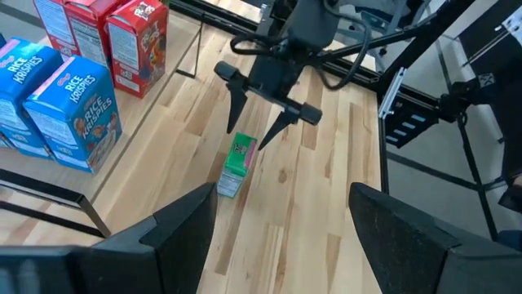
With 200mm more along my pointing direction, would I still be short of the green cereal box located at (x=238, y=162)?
Yes.

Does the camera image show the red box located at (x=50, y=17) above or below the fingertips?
The red box located at (x=50, y=17) appears above the fingertips in the camera image.

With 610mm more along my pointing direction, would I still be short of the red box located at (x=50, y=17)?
No.

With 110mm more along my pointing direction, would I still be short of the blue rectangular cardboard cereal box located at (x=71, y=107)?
Yes.

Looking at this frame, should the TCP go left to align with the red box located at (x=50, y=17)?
Yes.

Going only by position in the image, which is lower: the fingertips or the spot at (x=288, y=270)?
The spot at (x=288, y=270) is lower in the image.

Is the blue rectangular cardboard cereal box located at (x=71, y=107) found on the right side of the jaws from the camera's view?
No.

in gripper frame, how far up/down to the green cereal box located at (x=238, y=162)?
Shift 0.111m down.

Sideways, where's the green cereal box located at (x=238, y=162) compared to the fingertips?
Maybe 0.051m left.

